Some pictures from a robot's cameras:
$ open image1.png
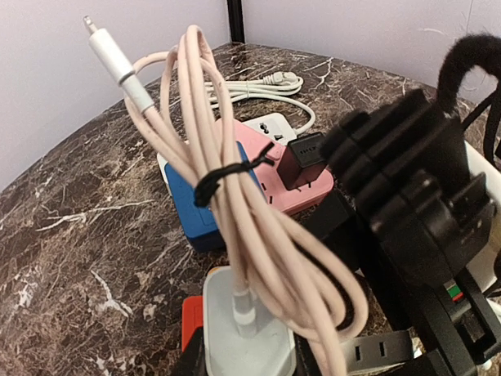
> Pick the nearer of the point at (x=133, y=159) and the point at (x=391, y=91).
The point at (x=133, y=159) is nearer the lens.
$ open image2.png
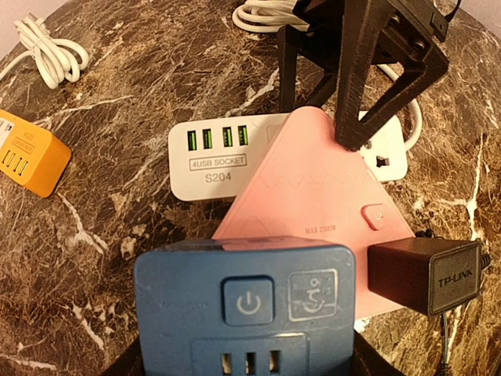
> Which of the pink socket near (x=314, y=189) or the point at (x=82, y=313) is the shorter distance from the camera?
That would be the pink socket near (x=314, y=189).
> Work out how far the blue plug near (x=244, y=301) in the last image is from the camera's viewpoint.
Around 61 millimetres.
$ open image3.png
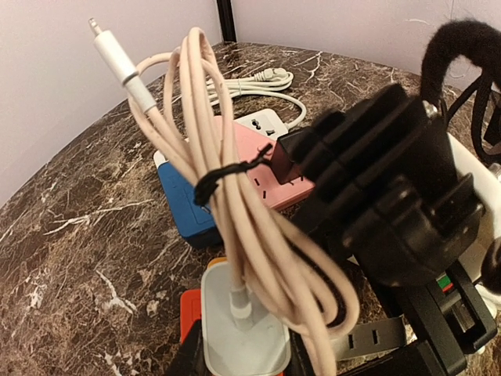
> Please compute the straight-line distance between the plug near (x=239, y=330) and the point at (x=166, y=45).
~670 millimetres
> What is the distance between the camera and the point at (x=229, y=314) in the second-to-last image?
Close to 60 millimetres.
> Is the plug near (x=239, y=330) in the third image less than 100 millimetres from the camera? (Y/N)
Y
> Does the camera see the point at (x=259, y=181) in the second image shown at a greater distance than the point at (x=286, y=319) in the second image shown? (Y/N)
Y
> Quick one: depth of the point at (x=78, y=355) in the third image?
187 millimetres.
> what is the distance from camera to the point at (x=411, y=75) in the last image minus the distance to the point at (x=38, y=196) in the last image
About 112 millimetres further away.
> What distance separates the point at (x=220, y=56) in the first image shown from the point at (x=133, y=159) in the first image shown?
The distance is about 381 millimetres.
